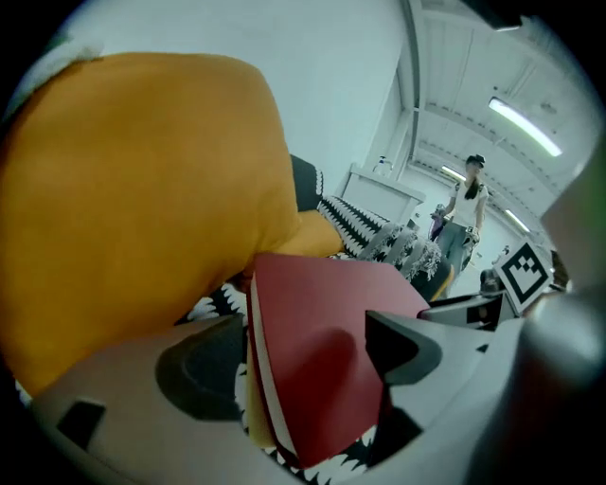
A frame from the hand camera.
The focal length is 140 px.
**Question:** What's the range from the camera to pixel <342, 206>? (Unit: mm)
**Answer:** Around 541 millimetres

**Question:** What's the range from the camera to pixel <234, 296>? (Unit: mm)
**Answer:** Around 231 millimetres

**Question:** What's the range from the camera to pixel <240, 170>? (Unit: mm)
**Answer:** Around 129 millimetres

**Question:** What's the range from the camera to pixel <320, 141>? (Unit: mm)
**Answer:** Around 537 millimetres

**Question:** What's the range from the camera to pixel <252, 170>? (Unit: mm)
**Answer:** Around 144 millimetres

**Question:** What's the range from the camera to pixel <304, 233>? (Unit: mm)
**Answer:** Around 354 millimetres

